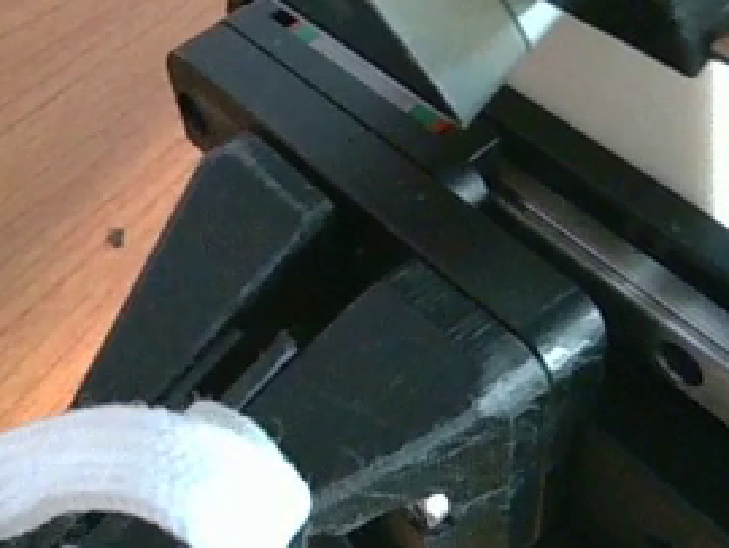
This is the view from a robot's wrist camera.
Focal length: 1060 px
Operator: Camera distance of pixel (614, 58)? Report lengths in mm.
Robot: about 106 mm
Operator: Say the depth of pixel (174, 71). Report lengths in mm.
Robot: about 146 mm
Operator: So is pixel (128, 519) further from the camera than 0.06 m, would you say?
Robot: yep
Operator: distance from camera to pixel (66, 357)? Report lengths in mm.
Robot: about 244 mm
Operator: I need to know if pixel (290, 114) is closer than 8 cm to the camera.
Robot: nope
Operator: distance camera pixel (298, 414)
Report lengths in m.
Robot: about 0.112 m
